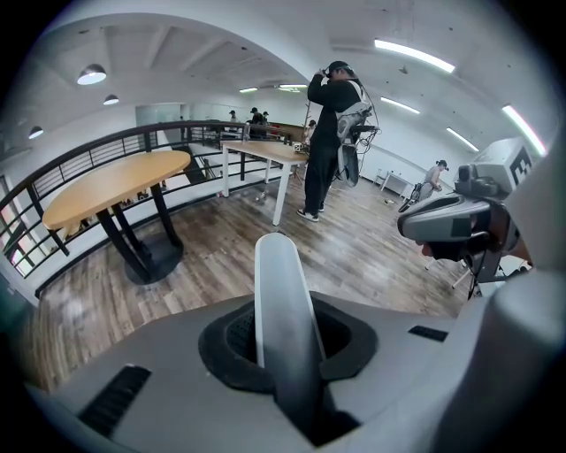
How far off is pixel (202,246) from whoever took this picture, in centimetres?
About 107.0 centimetres.
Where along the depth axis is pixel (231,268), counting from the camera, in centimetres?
About 97.9 centimetres.
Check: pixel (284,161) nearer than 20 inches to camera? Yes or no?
No.
